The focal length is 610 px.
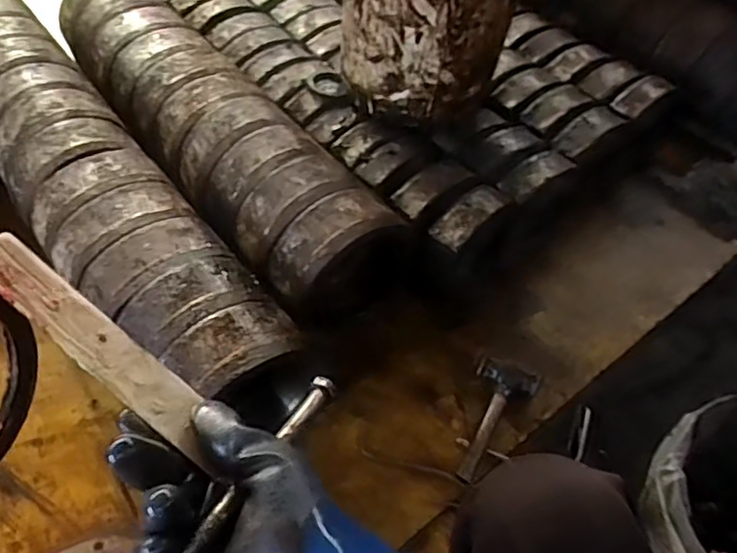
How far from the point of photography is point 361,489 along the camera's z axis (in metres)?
0.852

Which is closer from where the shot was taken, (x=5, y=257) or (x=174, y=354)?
(x=5, y=257)

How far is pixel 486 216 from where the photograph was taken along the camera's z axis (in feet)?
3.105

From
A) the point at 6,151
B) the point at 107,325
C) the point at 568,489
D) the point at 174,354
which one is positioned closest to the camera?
the point at 107,325

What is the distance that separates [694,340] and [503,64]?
0.592 metres

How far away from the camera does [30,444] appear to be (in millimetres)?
852

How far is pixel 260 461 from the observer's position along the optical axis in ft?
1.029

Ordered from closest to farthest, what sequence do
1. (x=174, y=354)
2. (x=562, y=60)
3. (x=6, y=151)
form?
(x=174, y=354)
(x=6, y=151)
(x=562, y=60)

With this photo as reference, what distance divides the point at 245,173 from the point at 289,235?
13.4cm

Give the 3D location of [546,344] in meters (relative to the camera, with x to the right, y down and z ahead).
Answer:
(0.297, 0.113, 1.047)

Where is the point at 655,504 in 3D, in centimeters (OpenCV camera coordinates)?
(33.1, 26.4, 73.4)

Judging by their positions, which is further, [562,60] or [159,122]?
[562,60]

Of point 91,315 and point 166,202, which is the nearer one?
point 91,315

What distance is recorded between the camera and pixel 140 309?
0.750 meters

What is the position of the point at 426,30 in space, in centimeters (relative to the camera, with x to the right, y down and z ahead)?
(8.4, -35.9, 90.1)

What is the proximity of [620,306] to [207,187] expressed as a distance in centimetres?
72.6

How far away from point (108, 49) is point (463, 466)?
0.951m

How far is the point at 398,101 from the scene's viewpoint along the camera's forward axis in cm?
101.4

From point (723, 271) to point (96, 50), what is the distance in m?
1.231

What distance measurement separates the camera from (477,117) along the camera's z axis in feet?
3.692

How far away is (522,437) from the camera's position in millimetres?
936

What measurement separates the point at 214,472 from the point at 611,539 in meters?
0.261

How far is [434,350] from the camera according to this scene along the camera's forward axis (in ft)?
3.266
